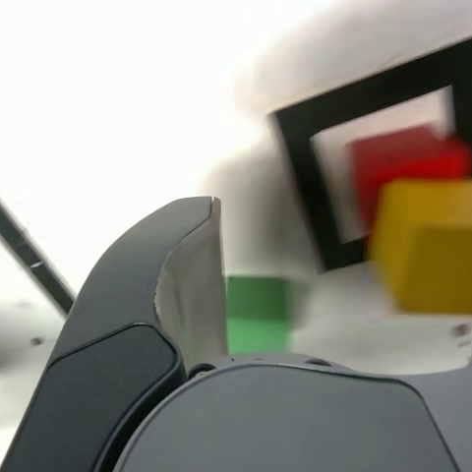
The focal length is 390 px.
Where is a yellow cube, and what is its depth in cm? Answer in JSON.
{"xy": [447, 240], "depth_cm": 13.0}
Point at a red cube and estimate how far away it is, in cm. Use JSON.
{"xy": [410, 152], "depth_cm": 16.7}
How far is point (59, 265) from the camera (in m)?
0.26
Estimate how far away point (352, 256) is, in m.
0.23
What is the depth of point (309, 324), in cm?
26.7
